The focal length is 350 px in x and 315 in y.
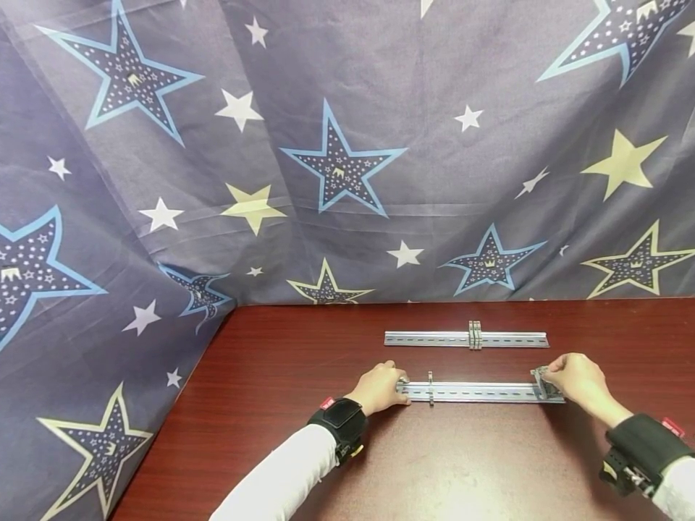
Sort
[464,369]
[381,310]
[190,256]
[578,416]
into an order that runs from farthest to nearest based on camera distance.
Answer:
[381,310] → [190,256] → [464,369] → [578,416]

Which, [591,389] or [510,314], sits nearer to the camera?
[591,389]

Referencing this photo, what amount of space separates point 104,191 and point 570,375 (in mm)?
726

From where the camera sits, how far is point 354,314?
0.771 meters

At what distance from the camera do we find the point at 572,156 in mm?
481

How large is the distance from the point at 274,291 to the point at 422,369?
37.4 cm

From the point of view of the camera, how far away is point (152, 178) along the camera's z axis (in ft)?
1.981

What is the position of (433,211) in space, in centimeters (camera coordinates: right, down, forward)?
(13.1, -8.3, 52.7)

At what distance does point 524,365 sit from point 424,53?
54.6 cm

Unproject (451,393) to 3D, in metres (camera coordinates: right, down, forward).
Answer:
(0.172, 0.243, 0.569)

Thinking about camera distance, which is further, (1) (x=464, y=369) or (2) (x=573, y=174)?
(1) (x=464, y=369)

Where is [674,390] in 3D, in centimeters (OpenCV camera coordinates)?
(49.9, 22.1, 50.1)

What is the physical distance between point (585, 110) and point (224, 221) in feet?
1.896

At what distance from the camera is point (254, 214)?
2.117ft

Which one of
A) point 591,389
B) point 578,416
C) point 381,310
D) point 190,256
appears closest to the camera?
point 591,389

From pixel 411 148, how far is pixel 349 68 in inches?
5.12

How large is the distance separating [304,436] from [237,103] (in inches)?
19.55

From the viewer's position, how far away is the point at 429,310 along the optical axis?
0.736 meters

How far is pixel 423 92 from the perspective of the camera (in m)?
0.430

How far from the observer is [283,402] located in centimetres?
62.1

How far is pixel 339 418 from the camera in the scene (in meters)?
0.443

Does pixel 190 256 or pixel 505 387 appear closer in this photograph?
pixel 505 387

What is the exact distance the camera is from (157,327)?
1.984 ft
